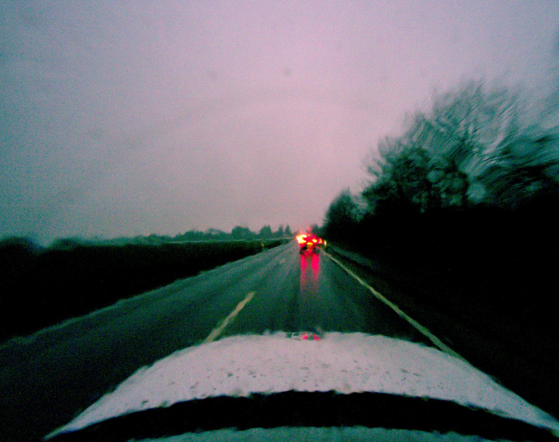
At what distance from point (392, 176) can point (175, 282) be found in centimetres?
1591

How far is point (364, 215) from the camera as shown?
28.6 metres

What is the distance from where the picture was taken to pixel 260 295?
673 centimetres

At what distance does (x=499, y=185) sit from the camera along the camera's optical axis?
35.9 feet

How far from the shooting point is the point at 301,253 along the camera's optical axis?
79.5 ft

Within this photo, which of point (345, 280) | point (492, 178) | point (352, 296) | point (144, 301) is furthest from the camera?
point (492, 178)

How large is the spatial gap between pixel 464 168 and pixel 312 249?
536 inches

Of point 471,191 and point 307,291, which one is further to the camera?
point 471,191

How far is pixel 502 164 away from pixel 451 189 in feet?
9.08

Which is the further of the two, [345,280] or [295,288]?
[345,280]

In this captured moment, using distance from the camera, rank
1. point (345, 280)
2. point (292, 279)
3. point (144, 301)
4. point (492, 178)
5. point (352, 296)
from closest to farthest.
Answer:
point (352, 296), point (144, 301), point (345, 280), point (292, 279), point (492, 178)

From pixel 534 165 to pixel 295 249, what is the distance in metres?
17.6

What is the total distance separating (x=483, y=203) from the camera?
11.5 metres

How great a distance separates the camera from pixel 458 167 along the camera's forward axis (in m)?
14.7

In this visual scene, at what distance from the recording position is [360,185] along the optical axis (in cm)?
2825

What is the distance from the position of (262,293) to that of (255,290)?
362 millimetres

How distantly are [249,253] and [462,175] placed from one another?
2007 cm

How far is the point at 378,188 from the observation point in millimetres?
18315

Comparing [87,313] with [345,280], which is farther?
[345,280]

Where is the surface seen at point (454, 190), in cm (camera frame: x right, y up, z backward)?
(1039, 178, -1441)

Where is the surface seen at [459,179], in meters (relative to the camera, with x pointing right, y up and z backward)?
(12.97, 2.94, -17.51)

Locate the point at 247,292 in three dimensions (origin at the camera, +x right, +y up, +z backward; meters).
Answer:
(-0.84, -1.89, -6.88)

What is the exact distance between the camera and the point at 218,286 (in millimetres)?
8306
